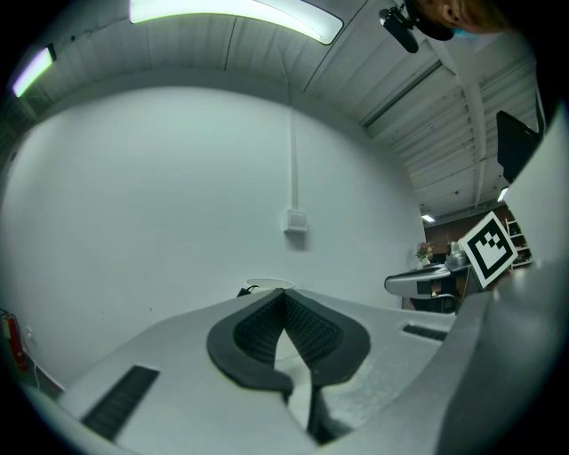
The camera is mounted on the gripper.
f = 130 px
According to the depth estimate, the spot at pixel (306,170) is 657 millimeters from the camera.
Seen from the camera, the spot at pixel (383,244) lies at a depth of 799 millimeters.
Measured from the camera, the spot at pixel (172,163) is 418 millimeters away.
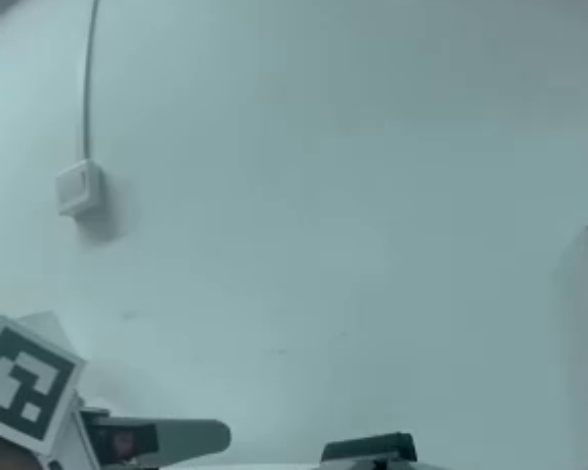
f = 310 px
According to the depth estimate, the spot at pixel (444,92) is 559 millimeters from the camera.
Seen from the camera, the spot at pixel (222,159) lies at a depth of 590 millimeters.
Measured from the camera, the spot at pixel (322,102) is 582 millimeters away.
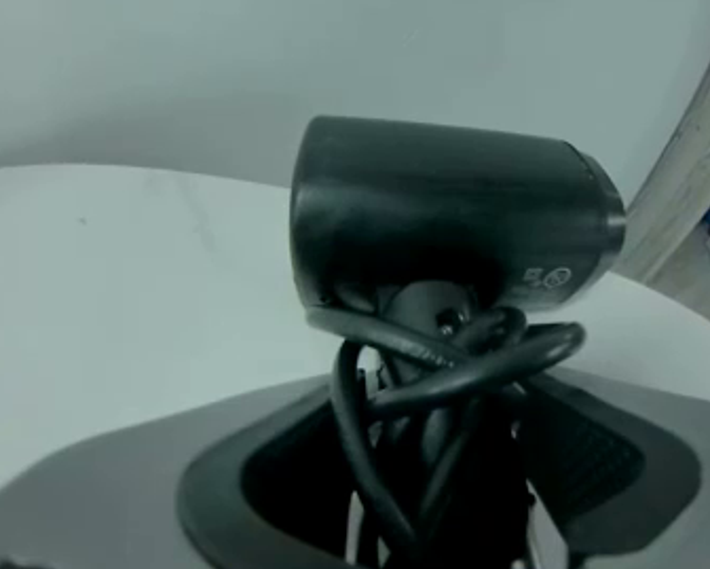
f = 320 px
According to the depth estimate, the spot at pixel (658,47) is 210 millimeters from the camera.
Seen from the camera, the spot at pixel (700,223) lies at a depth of 600 millimeters.
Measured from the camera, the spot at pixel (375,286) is 115 millimeters away.
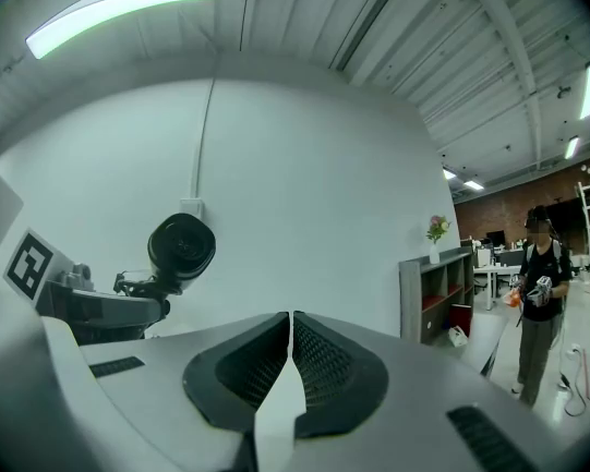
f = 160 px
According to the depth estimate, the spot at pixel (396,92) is 1163 millimeters from the camera.
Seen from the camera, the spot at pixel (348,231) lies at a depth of 766 millimeters.
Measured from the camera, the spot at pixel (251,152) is 675 millimeters away.
